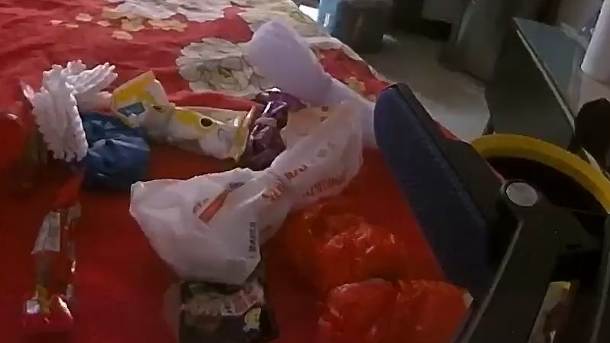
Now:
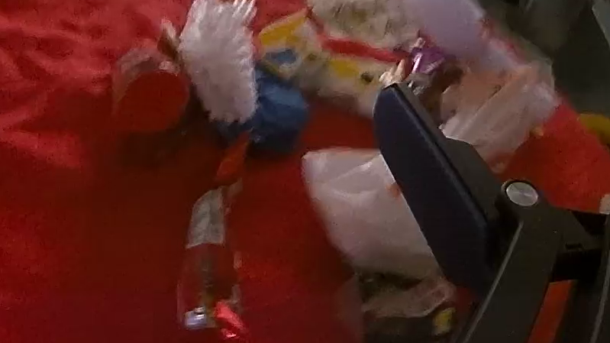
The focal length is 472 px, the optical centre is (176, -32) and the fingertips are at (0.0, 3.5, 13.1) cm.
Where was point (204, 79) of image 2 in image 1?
[48, 130]
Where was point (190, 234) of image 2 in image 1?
[35, 244]
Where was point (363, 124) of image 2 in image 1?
[207, 161]
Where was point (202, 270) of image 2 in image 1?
[39, 270]
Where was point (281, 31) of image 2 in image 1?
[132, 89]
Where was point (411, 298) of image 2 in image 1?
[230, 301]
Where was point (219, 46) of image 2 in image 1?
[60, 105]
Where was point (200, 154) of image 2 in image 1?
[52, 186]
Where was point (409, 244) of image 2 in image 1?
[221, 255]
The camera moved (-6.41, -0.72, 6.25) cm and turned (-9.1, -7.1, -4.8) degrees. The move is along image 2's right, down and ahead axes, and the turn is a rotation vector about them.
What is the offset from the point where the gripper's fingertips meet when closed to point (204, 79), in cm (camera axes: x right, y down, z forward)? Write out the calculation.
Match in image 1: (48, 130)
Lens distortion: too large to triangulate
Depth ≈ 22.0 cm
Right of the camera = (x - centre x) × depth / focal length = (204 - 176) × 22.0 / 472 = 1.3 cm
Down from the camera = (y - centre y) × depth / focal length = (79 - (-32)) × 22.0 / 472 = 5.2 cm
From the fingertips = (right, down, depth) - fingertips = (1.3, 5.2, 22.0) - (0.0, 3.5, 13.1) = (1.3, 1.7, 8.9) cm
Is that point where the fingertips would close? no
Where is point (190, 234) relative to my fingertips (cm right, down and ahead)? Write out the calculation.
Match in image 1: (35, 244)
Lens distortion: too large to triangulate
Depth ≈ 17.9 cm
Right of the camera ≈ 0.6 cm
Down from the camera ≈ 11.4 cm
From the fingertips = (right, down, depth) - fingertips = (0.6, 11.4, 17.9) - (0.0, 3.5, 13.1) = (0.6, 7.9, 4.8) cm
Is that point where the fingertips would close? no
